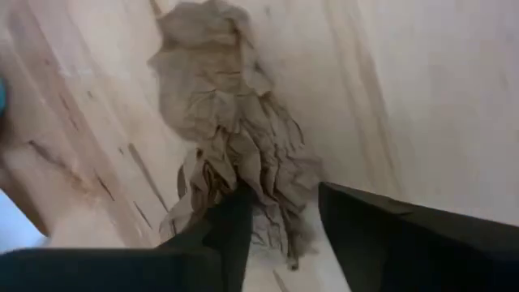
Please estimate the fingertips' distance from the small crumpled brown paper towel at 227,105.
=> 4.3 cm
